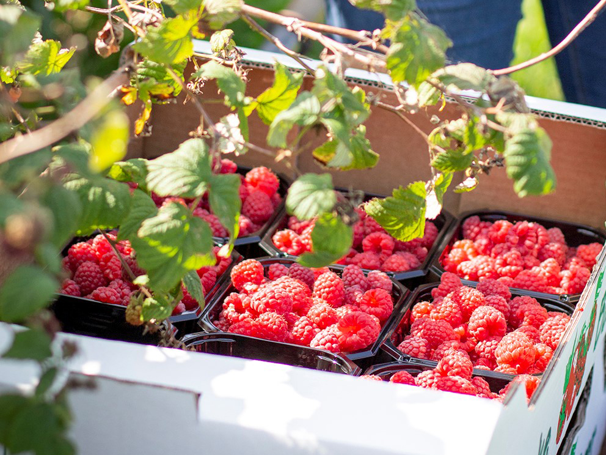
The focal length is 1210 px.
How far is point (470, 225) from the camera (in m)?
1.08
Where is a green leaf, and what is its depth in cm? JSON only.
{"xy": [172, 246], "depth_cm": 70.4}
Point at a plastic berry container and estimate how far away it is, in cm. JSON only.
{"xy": [287, 262], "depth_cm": 101.3}
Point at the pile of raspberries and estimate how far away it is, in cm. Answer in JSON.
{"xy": [307, 304], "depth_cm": 94.5}
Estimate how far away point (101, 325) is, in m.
0.91
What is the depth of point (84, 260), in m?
0.97
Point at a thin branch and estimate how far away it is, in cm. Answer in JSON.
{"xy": [575, 32], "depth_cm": 75.4}
